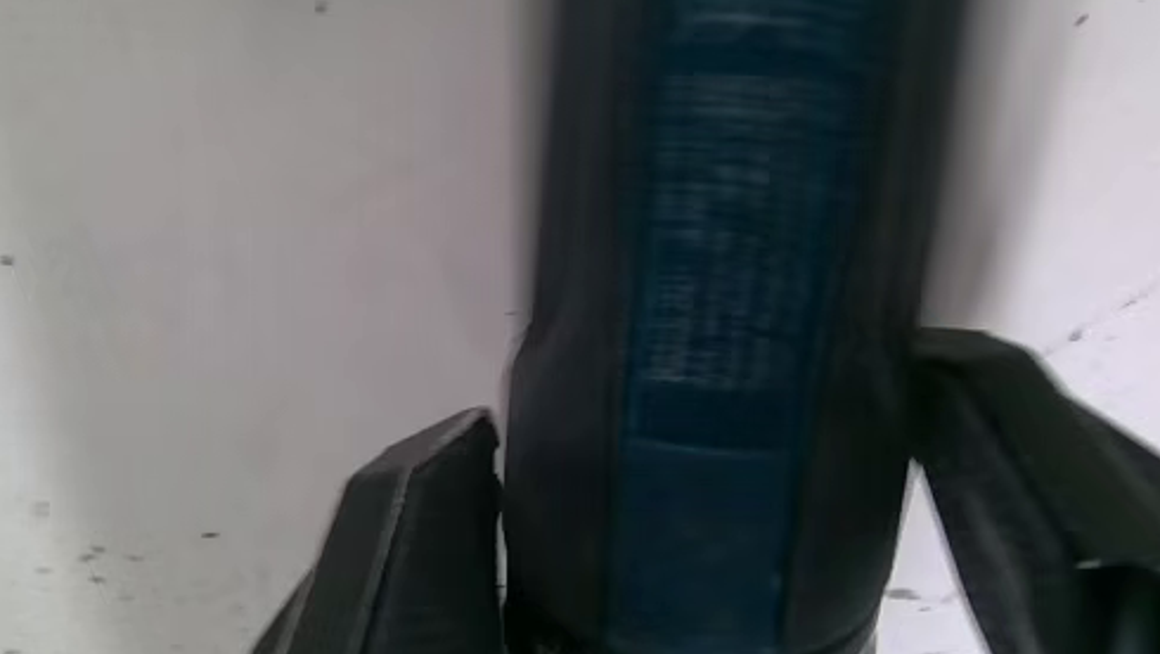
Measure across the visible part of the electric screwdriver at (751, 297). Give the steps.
Real size ~ 3.5 cm
Edge pixels: (536, 273), (915, 316)
Apparent size = sqrt((915 - 536)**2 + (316 - 273)**2) = 381 px
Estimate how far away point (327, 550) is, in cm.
7.9
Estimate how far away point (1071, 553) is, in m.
0.07
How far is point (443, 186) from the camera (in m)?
0.10
